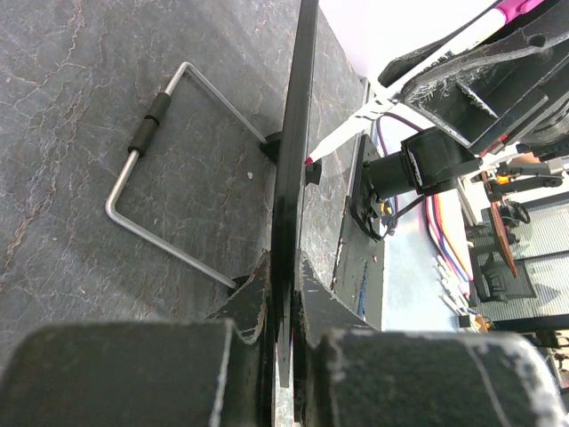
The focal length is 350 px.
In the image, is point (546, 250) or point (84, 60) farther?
point (546, 250)

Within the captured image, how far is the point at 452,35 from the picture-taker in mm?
190

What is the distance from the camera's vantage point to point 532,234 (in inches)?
145.03

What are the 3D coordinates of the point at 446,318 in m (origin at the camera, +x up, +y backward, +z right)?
(-0.218, -0.723, 0.327)

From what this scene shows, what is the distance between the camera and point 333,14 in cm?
64.9

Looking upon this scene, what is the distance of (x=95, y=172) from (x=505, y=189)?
1.541m

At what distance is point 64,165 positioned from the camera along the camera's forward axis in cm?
18.1

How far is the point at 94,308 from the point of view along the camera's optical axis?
0.174 meters

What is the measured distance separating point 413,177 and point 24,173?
44.2 centimetres

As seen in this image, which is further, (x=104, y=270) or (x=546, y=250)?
(x=546, y=250)

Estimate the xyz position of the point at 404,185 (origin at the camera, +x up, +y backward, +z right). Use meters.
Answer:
(0.042, -0.504, 0.166)

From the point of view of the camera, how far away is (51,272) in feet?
0.533

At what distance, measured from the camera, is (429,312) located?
2.102 ft

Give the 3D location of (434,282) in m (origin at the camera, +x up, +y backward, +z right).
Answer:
(-0.142, -0.724, 0.301)

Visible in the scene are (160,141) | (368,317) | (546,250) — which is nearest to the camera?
(160,141)

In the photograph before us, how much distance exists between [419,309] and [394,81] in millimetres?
500

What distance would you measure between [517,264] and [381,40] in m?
3.947

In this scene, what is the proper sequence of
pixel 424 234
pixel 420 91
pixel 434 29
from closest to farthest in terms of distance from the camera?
pixel 420 91, pixel 434 29, pixel 424 234

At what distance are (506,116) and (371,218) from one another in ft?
0.970

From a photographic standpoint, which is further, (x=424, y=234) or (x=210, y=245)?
(x=424, y=234)

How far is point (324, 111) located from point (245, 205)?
0.862 ft

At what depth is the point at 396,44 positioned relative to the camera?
67.1 cm

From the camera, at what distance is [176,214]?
23.2 cm
